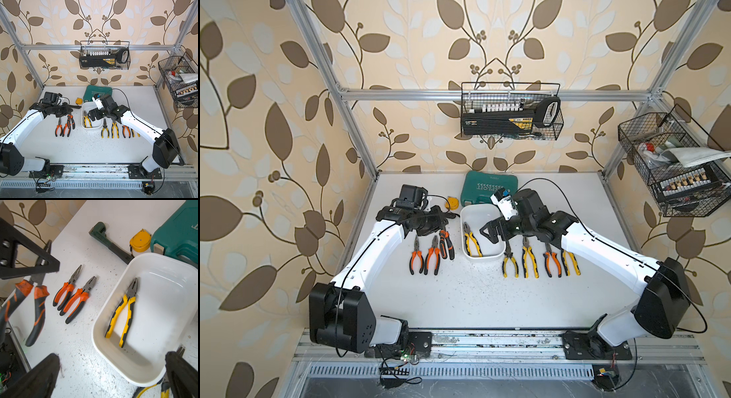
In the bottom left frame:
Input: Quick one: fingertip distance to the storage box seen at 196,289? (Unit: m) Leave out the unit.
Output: 0.231
